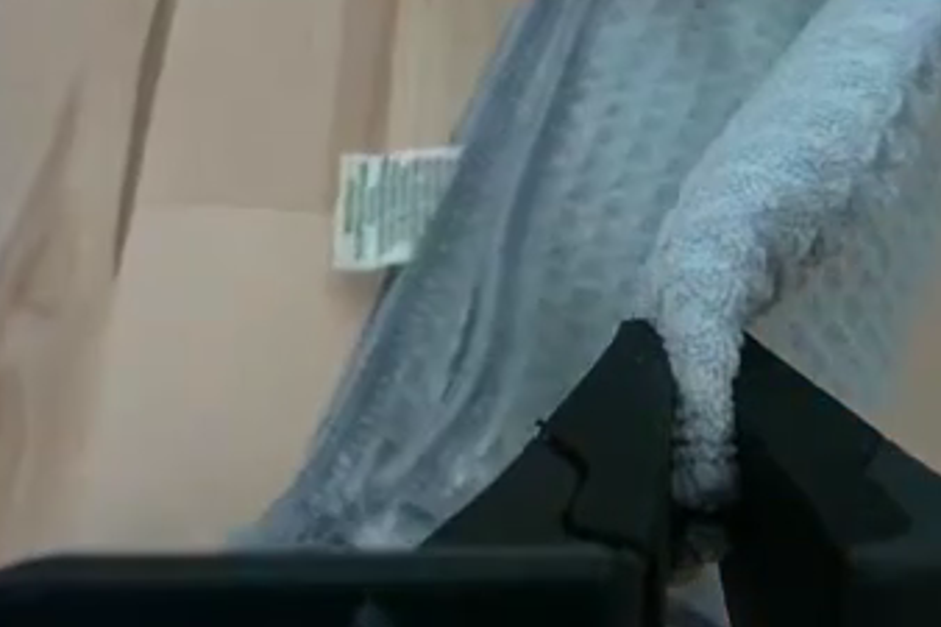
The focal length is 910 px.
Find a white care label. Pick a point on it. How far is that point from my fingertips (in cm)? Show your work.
Where the fingertips would meet: pixel (681, 364), depth ≈ 11.0 cm
White care label: pixel (388, 182), depth ≈ 17.2 cm
Forward = object depth − fingertip depth = 17.2 − 11.0 = 6.2 cm
Right of the fingertips ≈ -5.0 cm
Down from the fingertips ≈ -2.4 cm
Distance = √(forward² + right² + down²) = √(6.2² + (-5.0)² + (-2.4)²) = 8.3 cm
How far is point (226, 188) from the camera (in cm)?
16.5
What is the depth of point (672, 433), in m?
0.08
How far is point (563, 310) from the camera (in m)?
0.17
